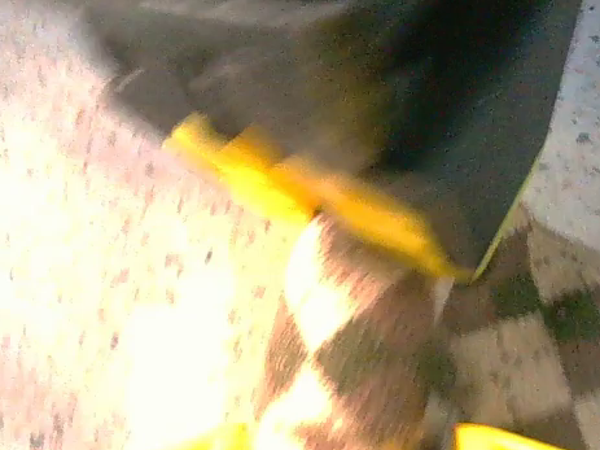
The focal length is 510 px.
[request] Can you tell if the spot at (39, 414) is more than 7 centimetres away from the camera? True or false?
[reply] True
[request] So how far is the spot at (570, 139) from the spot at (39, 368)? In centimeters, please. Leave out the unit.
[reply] 16.4
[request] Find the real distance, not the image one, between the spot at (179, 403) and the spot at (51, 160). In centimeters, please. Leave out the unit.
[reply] 9.2
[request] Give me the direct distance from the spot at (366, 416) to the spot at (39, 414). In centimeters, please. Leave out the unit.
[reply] 10.0
